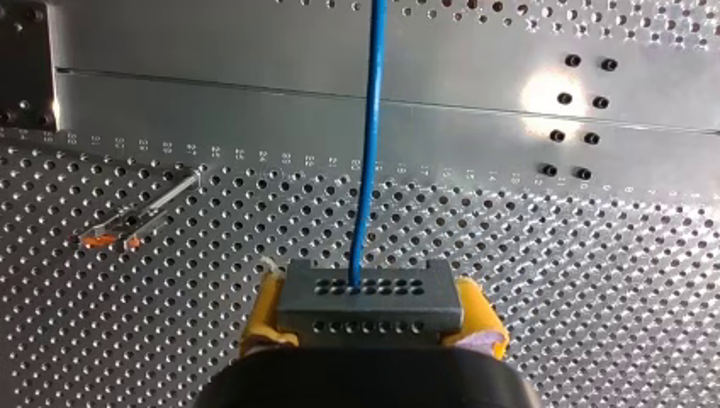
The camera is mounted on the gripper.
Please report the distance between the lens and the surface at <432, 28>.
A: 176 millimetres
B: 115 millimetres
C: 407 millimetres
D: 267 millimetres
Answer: C
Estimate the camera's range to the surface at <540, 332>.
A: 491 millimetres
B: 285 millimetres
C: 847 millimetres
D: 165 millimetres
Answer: A
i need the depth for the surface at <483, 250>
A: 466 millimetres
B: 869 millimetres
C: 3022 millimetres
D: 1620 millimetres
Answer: A
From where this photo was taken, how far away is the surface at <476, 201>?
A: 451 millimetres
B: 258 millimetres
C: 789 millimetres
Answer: A
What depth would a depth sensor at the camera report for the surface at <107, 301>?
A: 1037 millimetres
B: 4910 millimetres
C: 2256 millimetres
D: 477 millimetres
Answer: D
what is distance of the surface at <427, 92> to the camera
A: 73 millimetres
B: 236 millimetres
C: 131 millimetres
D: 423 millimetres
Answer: D
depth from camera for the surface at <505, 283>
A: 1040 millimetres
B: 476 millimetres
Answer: B
